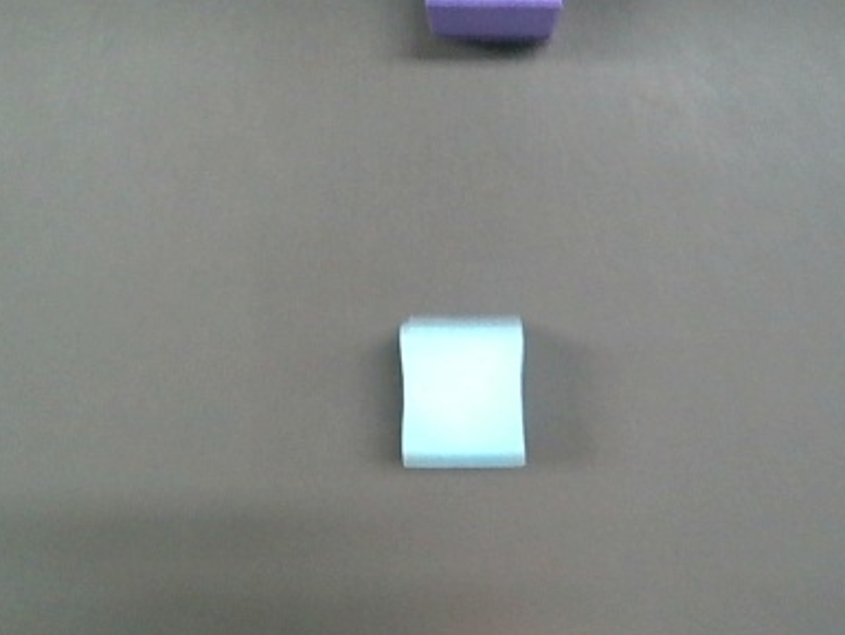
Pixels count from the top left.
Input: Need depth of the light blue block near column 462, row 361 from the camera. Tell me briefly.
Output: I'd say 0.426 m.
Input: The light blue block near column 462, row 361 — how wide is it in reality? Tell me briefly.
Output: Something like 0.058 m.
